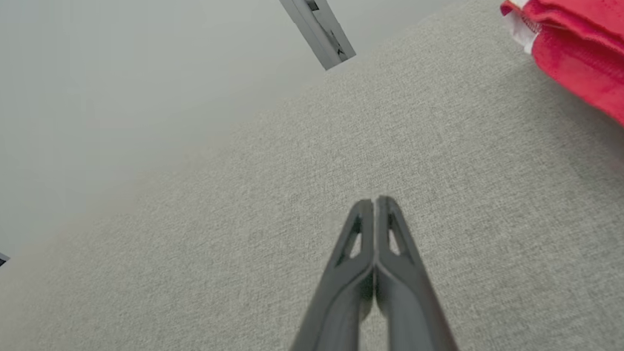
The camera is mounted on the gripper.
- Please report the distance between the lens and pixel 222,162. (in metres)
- 0.372 metres
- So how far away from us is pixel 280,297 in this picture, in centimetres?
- 20.0 centimetres
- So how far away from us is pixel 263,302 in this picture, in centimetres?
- 20.5 centimetres
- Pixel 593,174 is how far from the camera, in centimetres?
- 14.4 centimetres
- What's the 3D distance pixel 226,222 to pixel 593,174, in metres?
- 0.237 metres
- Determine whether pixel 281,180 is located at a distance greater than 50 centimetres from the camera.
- no
